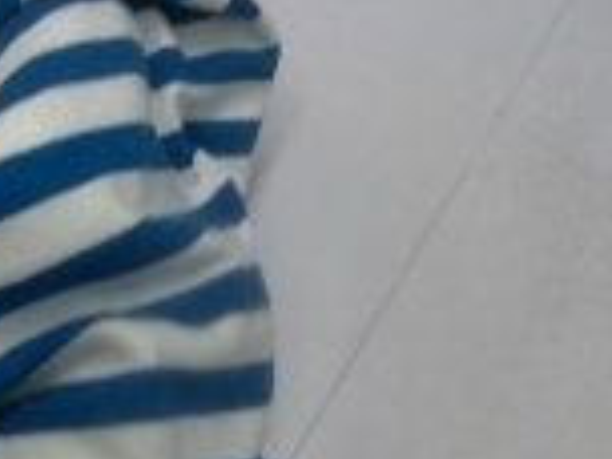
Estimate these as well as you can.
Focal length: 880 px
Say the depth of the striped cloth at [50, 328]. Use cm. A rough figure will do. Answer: 14 centimetres
